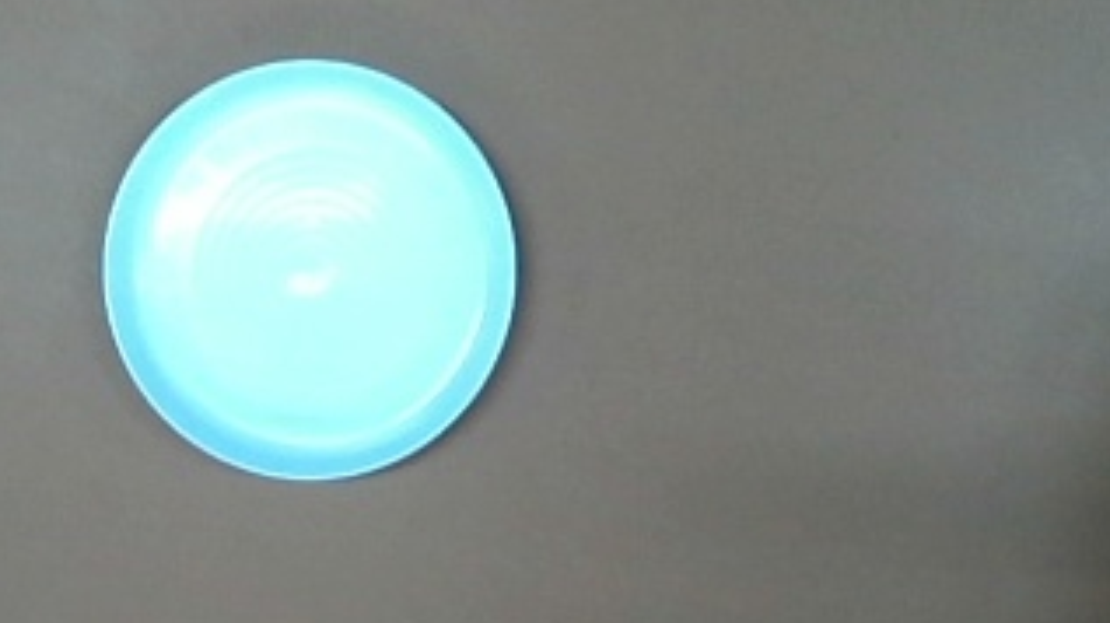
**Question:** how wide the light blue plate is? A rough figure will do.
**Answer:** roughly 18 centimetres

